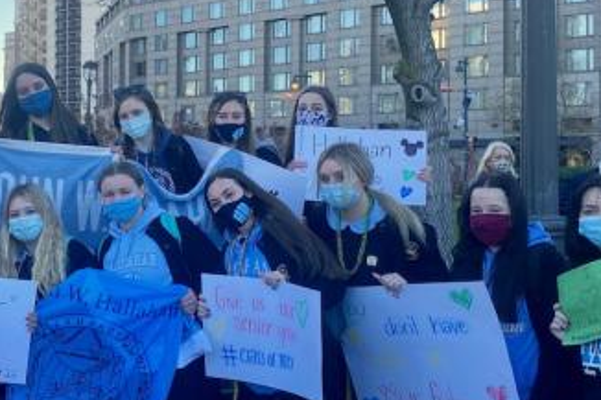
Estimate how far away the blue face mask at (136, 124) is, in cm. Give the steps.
Edges: (120, 124), (151, 124)
Real size: about 17.8 cm
Size in pixels = 151 - 120 = 31 px
Focal length: about 950 px
Depth = focal length * real size / size in pixels = 950 * 17.8 / 31 = 545.5 cm
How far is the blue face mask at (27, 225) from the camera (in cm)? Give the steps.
Edges: (7, 227), (43, 227)
Real size: about 16.7 cm
Size in pixels = 43 - 7 = 36 px
Depth = focal length * real size / size in pixels = 950 * 16.7 / 36 = 440.7 cm
